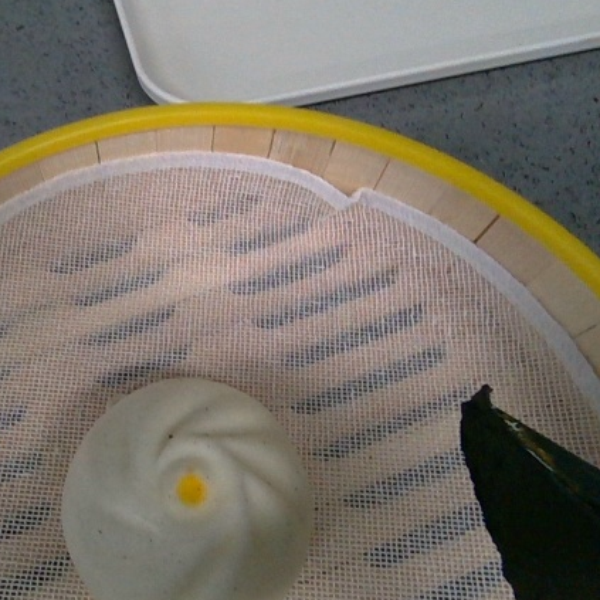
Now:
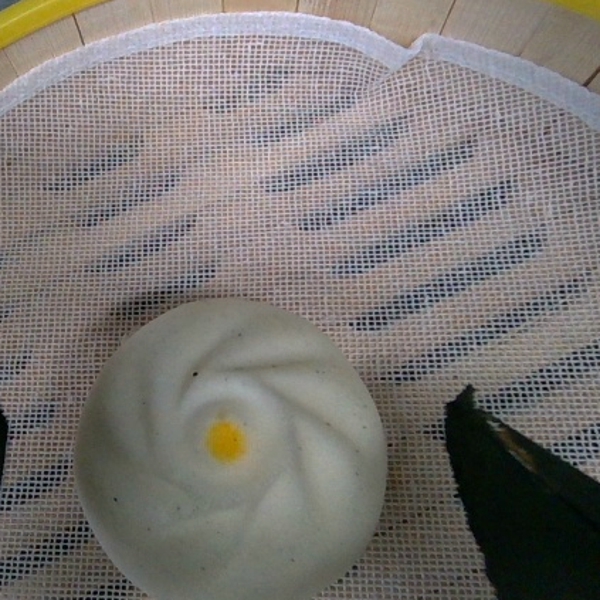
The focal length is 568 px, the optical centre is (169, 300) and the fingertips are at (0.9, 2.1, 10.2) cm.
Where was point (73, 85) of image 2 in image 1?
[85, 191]
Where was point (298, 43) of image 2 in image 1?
[267, 180]
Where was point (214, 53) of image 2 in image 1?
[201, 179]
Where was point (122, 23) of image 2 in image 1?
[132, 150]
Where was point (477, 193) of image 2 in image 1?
[396, 312]
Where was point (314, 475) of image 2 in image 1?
[256, 523]
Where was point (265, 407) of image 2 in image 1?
[223, 466]
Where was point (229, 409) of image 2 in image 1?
[195, 465]
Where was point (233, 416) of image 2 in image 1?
[198, 471]
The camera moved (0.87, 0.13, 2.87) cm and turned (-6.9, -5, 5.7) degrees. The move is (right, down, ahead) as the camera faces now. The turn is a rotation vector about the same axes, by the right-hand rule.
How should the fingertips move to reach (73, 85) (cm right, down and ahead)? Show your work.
In image 1: (85, 191)
Lens distortion: small
Corrected for the turn = (85, 191) rotated by (6.9, 5, -5.7) degrees = (119, 126)
Disparity in x = 119 - 73 = 46 px
Pixels from centre = 119 - 169 = -50 px
Depth = (focal length * move right - pixels from centre * move ahead) / disparity = (568 * 0.87 - (-50) * 2.87) / 46 = (494.16 - (-143.5)) / 46 = 637.66 / 46 = 13.9 cm
Right of the camera = (x - centre x) * depth / focal length = (73 - 169) * 13.9 / 568 = -2.3 cm
Down from the camera = (y - centre y) * depth / focal length = (85 - 300) * 13.9 / 568 = -5.3 cm
Offset = (right, down, depth) - fingertips = (-2.3, -5.3, 13.9) - (0.9, 2.1, 10.2) = (-3.2, -7.4, 3.7) cm
Would closing now pinch that exact spot? no
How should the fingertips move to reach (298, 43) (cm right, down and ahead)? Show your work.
In image 1: (267, 180)
Lens distortion: small
Corrected for the turn = (267, 180) rotated by (6.9, 5, -5.7) degrees = (307, 91)
Disparity in y = 91 - 43 = 48 px
Pixels from centre = 91 - 300 = -209 px
Depth = (focal length * move down - pixels from centre * move ahead) / disparity = (568 * 0.13 - (-209) * 2.87) / 48 = (73.84 - (-599.83)) / 48 = 673.67 / 48 = 14.0 cm
Right of the camera = (x - centre x) * depth / focal length = (298 - 169) * 14.0 / 568 = 3.2 cm
Down from the camera = (y - centre y) * depth / focal length = (43 - 300) * 14.0 / 568 = -6.3 cm
Offset = (right, down, depth) - fingertips = (3.2, -6.3, 14.0) - (0.9, 2.1, 10.2) = (2.3, -8.4, 3.8) cm
Would closing now pinch that exact spot? no
